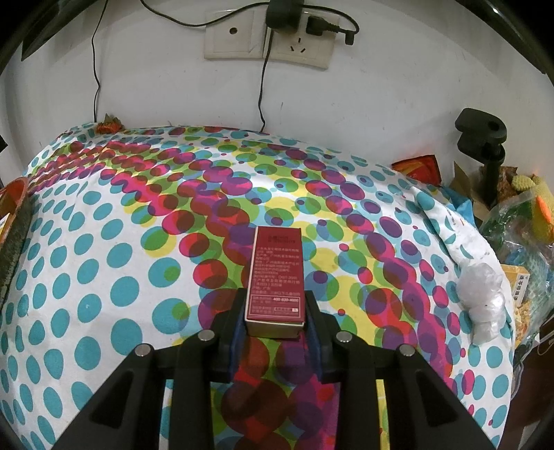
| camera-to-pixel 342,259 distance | 159 millimeters |
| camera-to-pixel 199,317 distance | 118 millimeters |
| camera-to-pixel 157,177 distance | 203 millimeters |
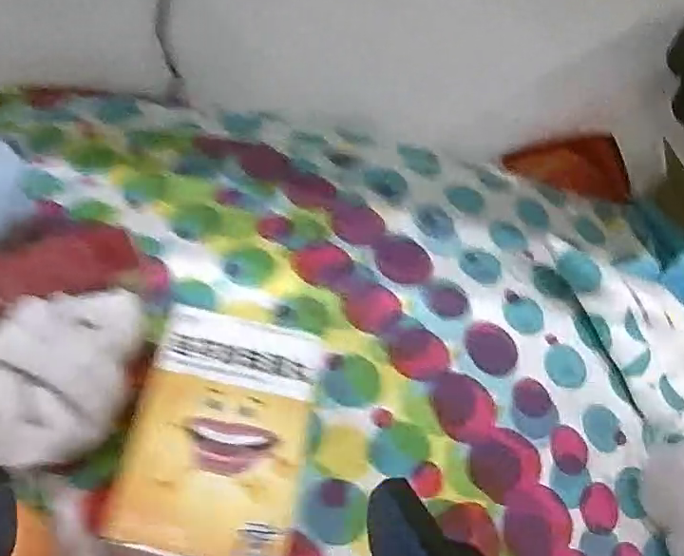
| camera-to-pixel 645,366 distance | 264 millimeters |
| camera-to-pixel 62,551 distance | 156 millimeters |
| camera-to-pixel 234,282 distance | 247 millimeters |
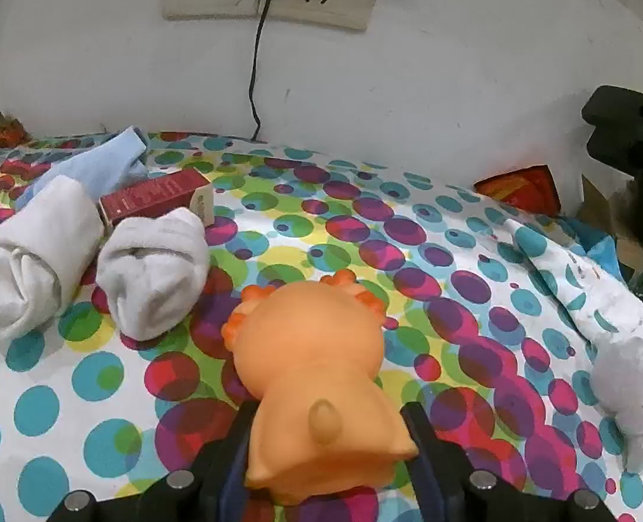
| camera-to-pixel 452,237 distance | 248 millimeters |
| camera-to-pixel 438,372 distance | 156 millimeters |
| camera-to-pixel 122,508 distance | 61 millimeters |
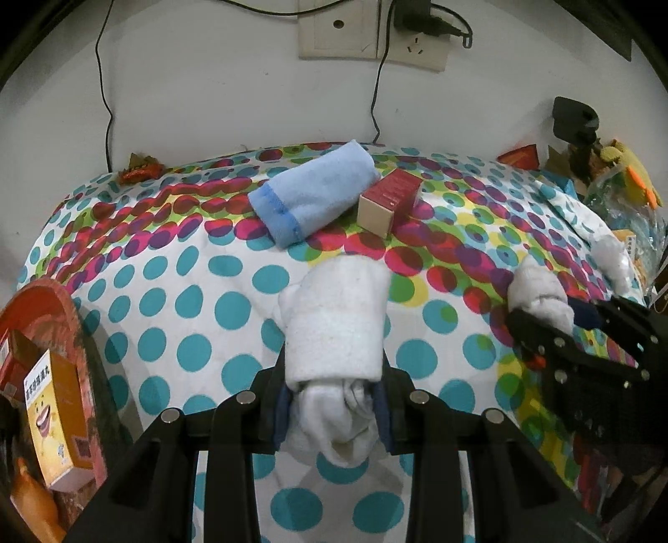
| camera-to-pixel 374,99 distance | 246 millimeters |
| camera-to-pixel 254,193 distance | 186 millimeters |
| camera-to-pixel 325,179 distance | 177 millimeters |
